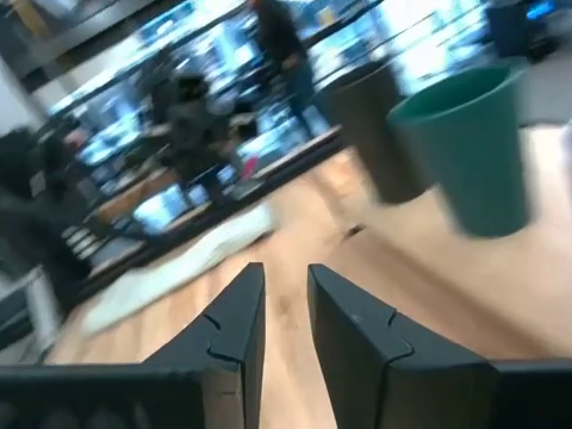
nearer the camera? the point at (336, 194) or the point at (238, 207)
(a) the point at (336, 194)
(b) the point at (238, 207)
(a) the point at (336, 194)
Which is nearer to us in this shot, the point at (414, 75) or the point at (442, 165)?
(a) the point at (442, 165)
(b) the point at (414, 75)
(a) the point at (442, 165)
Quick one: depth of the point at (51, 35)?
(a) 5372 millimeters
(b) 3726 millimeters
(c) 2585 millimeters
(b) 3726 millimeters
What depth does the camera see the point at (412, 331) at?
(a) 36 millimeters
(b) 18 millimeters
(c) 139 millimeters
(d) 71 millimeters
(d) 71 millimeters
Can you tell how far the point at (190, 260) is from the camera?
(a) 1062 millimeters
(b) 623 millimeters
(b) 623 millimeters
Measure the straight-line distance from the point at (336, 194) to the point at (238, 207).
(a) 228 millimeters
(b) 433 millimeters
(a) 228 millimeters
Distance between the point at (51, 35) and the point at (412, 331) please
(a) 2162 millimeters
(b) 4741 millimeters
(b) 4741 millimeters
